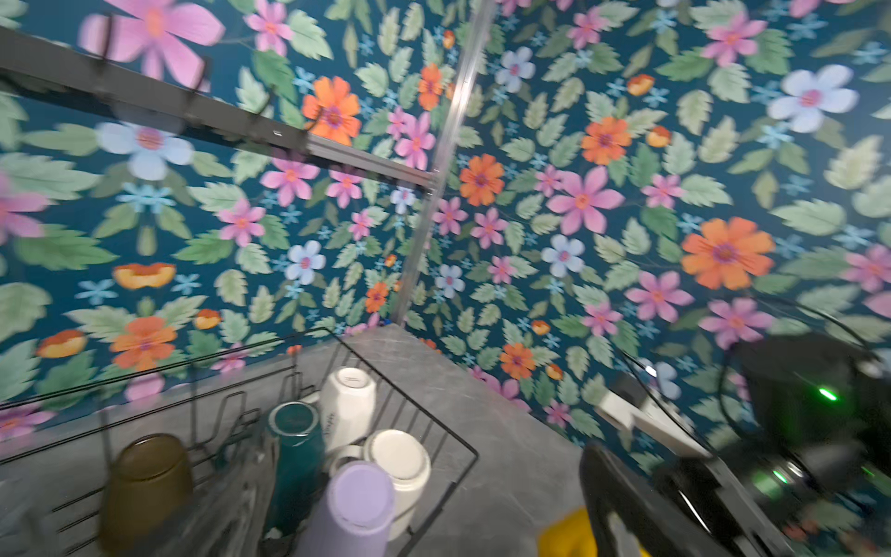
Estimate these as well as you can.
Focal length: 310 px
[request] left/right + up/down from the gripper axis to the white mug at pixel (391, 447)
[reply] 0.041 meters left, 0.249 meters down
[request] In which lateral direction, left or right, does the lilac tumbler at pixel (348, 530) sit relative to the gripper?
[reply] left
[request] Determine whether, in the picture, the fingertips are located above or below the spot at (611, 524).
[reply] above
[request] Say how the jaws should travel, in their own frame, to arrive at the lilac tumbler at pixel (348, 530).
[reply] 0.059 meters left, 0.179 meters down, 0.073 meters forward
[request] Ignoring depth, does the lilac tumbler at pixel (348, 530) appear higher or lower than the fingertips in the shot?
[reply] lower
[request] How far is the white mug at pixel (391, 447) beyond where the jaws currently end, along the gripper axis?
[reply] ~0.193 meters
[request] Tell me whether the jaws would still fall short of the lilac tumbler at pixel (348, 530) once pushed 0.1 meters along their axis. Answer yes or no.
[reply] no
